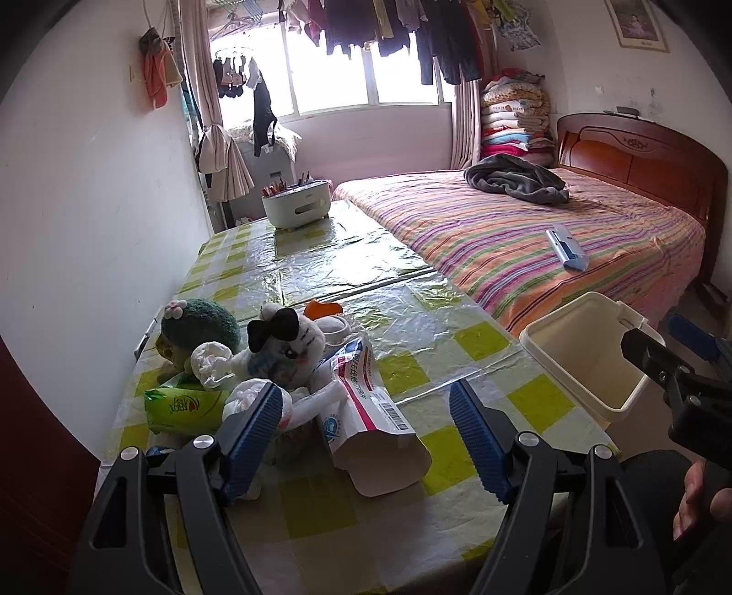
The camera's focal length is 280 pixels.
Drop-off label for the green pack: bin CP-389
<question>For this image, is the checked table at (476, 338) less than 20cm away from the camera? (Y/N)</question>
<answer>N.</answer>
<question>The white tissue box holder at (297, 205) is it farther from camera than the plush cat at (282, 348)? (Y/N)</question>
<answer>Y.</answer>
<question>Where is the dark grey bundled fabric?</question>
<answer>It's lying on top of the striped bedspread.</answer>
<question>Tell me which of pixel (589, 398) and pixel (258, 158) sits nearer to the lens.</question>
<answer>Pixel (589, 398) is closer to the camera.</answer>
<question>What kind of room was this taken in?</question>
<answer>It's a bedroom with laundry hanging by the window.</answer>
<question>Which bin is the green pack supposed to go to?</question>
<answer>Bin CP-389</answer>
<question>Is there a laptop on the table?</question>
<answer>No, no laptop there.</answer>
<question>Is the green tissue pack at (183, 404) more distant from the camera than 30cm? (Y/N)</question>
<answer>N.</answer>
